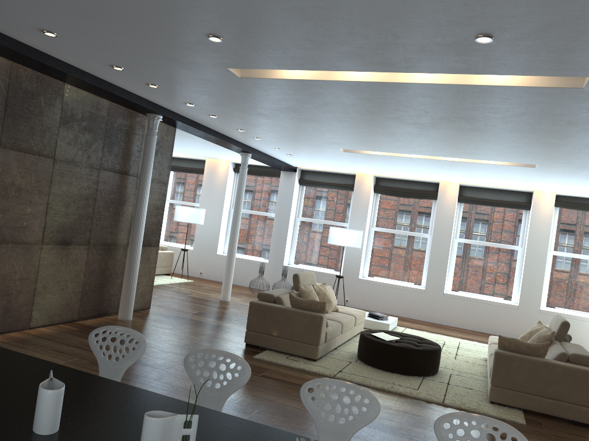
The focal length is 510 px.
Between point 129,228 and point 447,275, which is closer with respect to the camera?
point 129,228

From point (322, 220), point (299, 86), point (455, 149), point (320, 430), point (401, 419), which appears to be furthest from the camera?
point (322, 220)

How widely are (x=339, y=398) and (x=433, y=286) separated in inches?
339

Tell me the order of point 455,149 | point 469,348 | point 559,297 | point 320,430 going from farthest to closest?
point 559,297 > point 469,348 > point 455,149 > point 320,430

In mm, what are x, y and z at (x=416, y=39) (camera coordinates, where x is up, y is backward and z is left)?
(1235, -3472, -828)

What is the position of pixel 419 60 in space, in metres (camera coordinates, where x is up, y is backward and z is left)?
(1.21, -3.86, -0.95)

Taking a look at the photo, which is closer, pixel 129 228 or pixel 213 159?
pixel 129 228

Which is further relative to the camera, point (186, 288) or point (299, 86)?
point (186, 288)

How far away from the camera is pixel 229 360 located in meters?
5.81

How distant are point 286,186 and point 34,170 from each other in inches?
274

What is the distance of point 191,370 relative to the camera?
2.96 meters

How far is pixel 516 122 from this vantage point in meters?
5.22

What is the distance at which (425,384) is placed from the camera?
19.3 feet

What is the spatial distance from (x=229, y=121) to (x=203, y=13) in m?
3.86

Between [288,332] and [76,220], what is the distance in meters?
3.00

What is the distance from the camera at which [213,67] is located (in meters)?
4.81

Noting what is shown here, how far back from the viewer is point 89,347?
18.2 ft

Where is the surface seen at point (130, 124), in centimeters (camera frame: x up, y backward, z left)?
(134, -707, 228)

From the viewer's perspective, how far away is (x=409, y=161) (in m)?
8.69

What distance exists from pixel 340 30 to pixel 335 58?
0.57 meters

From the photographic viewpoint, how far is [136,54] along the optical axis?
15.5ft

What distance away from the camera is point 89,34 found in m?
4.36

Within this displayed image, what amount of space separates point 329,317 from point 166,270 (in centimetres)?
613
